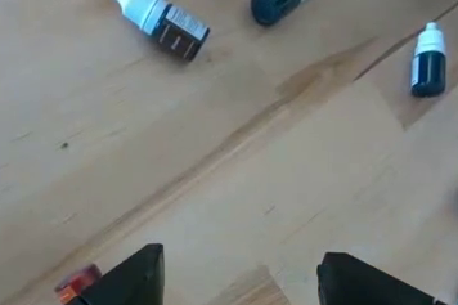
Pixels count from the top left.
> How far do I shift left or right to line up with the white cap at (431,37) (meters)?
0.130 right
> does the small dark bottle at (429,73) fall within 0.4 metres of gripper tips
Write 1 for yes and 0 for no.
1
> How far must the jaws travel forward to reach the level of the white cap at (431,37) (meters)?
0.181
> How big a vertical shift, in the end effector's frame, aims the gripper at the white cap at (431,37) (meters)?
0.058 up
